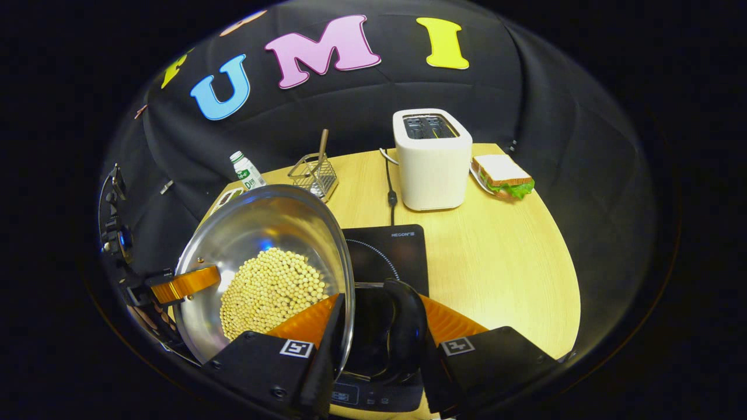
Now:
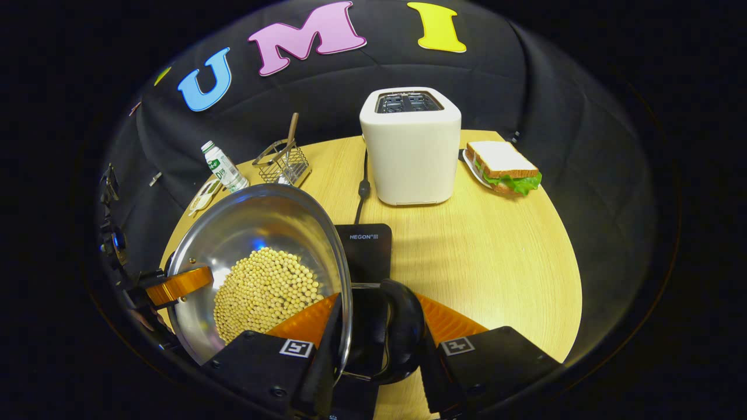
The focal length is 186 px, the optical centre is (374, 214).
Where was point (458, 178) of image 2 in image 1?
[468, 187]
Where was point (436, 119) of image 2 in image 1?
[453, 143]
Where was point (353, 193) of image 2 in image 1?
[382, 202]
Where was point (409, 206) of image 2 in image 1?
[430, 211]
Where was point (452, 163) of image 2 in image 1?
[465, 177]
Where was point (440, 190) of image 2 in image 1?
[455, 198]
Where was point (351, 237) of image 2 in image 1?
[392, 235]
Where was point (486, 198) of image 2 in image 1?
[490, 203]
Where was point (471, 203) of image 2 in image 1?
[478, 207]
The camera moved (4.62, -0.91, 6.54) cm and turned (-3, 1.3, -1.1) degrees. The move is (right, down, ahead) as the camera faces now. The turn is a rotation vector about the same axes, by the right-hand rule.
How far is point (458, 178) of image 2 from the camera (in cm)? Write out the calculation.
Same point in image 1: (468, 187)
Lens distortion: too large to triangulate
Estimated depth: about 30.2 cm
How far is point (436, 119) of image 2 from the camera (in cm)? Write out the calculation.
Same point in image 1: (453, 143)
Lens distortion: too large to triangulate
Estimated depth: about 16.2 cm
